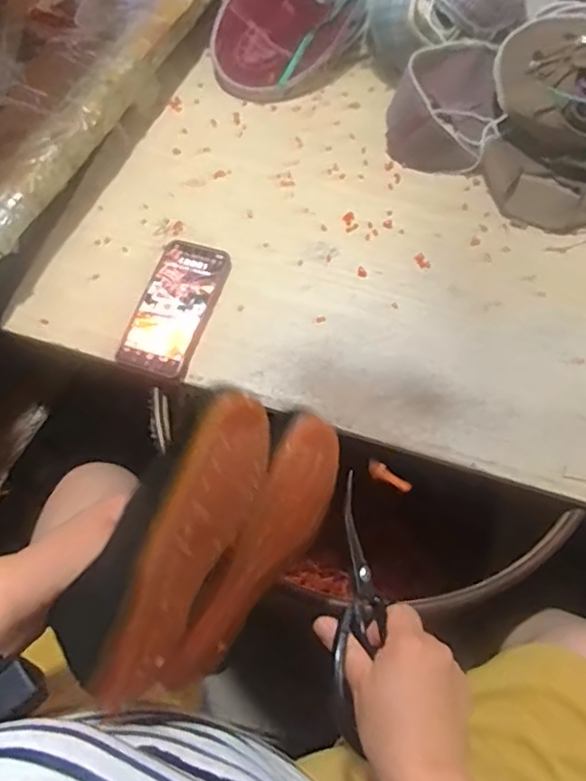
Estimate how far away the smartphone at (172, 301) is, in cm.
67.8
